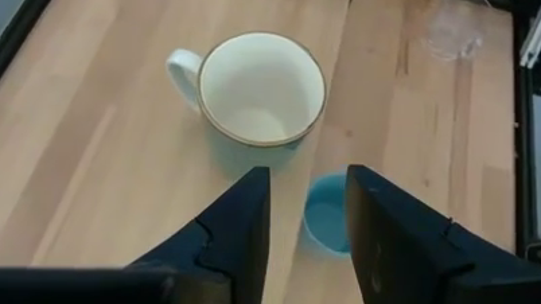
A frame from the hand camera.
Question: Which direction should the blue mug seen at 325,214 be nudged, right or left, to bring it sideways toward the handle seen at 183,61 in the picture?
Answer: left

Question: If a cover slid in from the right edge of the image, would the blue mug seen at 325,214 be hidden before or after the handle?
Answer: before

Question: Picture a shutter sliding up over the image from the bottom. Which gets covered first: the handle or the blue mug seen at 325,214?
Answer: the blue mug

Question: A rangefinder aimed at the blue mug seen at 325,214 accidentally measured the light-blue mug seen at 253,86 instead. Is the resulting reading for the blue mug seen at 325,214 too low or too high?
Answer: too low

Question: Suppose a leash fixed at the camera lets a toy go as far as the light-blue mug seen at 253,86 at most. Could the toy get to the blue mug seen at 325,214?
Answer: no

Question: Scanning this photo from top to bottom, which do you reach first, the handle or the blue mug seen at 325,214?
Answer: the handle

